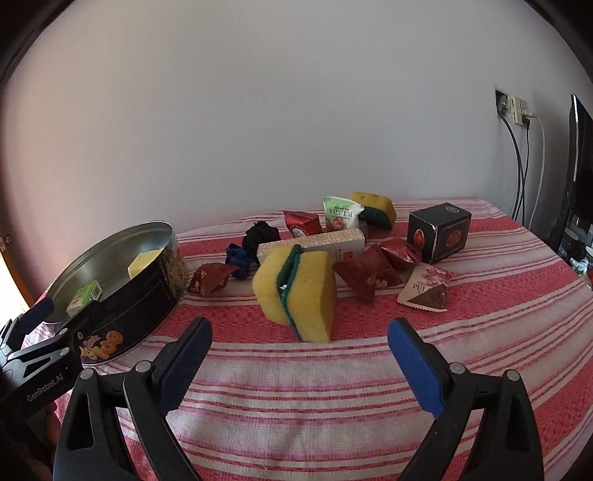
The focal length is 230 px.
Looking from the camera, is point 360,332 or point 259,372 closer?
point 259,372

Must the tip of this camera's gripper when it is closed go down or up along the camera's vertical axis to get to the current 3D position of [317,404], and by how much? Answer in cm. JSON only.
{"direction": "down", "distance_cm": 7.1}

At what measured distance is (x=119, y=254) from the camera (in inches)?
13.62

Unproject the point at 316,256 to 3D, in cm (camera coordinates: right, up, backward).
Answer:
(1.5, -0.2, -19.9)

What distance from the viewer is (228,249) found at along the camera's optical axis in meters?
0.28

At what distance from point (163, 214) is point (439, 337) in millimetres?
515

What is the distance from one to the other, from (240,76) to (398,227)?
38.2 centimetres

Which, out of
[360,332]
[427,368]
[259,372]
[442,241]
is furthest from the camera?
[442,241]

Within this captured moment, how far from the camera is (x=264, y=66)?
293 mm

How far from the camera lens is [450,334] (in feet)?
0.54

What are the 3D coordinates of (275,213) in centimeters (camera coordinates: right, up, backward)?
(-4.6, 8.0, -43.7)

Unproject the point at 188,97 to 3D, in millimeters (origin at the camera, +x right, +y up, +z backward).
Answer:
(-203, 288, -306)

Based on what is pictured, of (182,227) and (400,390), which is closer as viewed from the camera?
(400,390)

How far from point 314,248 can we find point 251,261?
0.08 metres

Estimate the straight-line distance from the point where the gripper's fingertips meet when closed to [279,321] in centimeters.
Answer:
8.2

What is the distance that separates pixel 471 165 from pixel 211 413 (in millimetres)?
649

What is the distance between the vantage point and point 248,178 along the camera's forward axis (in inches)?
15.94

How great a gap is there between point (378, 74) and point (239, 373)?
19.68 inches

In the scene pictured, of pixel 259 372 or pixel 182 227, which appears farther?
pixel 182 227

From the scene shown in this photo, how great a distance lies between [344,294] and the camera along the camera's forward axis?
0.766 feet

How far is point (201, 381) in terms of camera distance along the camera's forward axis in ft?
0.53

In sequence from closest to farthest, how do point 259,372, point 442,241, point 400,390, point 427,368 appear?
point 427,368 < point 400,390 < point 259,372 < point 442,241

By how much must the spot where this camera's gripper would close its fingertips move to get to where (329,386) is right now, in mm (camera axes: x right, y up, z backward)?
(22, -63, -20)

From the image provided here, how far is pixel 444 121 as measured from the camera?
1.158 feet

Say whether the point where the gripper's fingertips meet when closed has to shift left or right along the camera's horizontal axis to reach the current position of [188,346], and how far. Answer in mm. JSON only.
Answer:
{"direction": "left", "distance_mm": 48}

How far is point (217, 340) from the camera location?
0.656ft

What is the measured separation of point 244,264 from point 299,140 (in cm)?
25.2
